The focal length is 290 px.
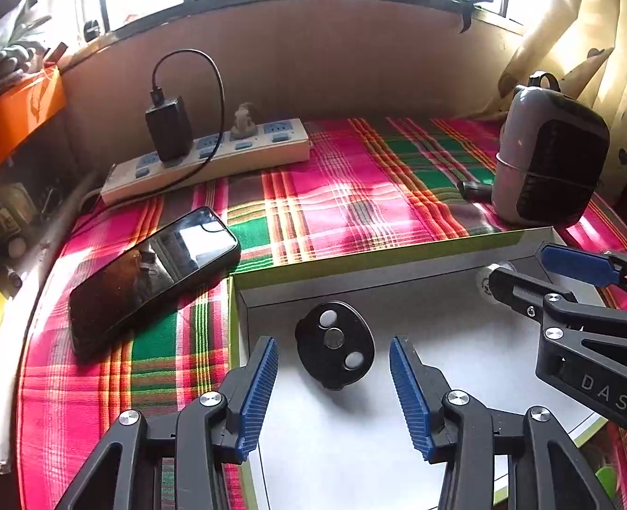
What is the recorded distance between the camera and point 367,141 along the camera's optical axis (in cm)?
33.9

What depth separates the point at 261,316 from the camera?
17.6 cm

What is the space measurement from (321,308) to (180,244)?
0.132 m

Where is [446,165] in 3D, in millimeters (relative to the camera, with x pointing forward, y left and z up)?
(302, -154, 107)

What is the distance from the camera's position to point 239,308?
0.161 meters

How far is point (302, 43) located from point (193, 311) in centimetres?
39.2

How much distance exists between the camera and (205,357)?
0.161 meters

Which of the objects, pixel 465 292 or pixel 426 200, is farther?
pixel 426 200

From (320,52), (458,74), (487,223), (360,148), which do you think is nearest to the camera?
(487,223)

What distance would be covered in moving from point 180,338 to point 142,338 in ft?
0.104

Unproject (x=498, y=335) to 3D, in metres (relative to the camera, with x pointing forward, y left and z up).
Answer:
(0.154, -0.119, -0.051)

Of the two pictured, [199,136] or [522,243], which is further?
[199,136]

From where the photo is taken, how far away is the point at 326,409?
0.136m

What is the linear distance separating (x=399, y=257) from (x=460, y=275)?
0.057m

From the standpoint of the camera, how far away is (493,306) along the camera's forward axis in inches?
6.62

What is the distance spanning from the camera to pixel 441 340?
157 mm

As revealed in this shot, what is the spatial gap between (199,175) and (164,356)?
20.1 centimetres

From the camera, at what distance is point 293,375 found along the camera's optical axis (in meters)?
0.150

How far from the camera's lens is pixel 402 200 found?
25.2cm

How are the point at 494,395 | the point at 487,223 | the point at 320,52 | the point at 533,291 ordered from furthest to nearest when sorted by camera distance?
the point at 320,52 → the point at 487,223 → the point at 494,395 → the point at 533,291

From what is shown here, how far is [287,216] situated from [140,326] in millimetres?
147

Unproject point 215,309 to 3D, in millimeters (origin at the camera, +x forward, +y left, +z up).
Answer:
(184, 66, -36)

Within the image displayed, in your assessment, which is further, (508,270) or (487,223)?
(487,223)
